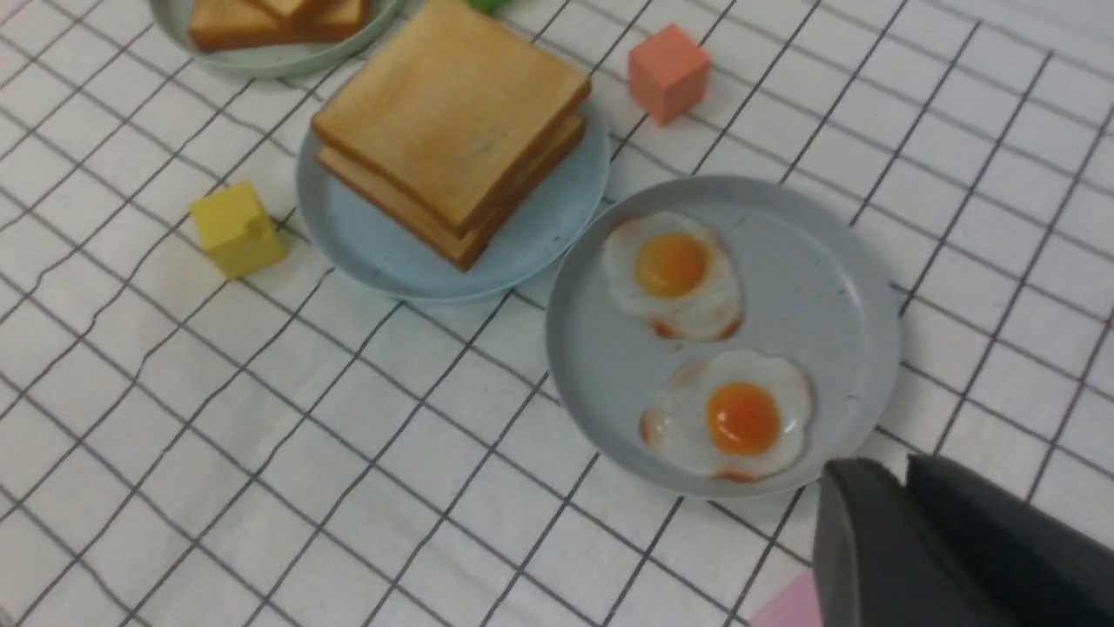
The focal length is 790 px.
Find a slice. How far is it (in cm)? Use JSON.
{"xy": [442, 114], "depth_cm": 44.7}
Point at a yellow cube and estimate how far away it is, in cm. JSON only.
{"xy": [241, 245], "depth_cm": 44.3}
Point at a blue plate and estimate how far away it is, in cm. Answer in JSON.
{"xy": [380, 255], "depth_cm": 46.6}
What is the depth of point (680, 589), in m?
0.380
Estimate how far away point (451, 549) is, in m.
0.392
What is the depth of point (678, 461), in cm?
40.3
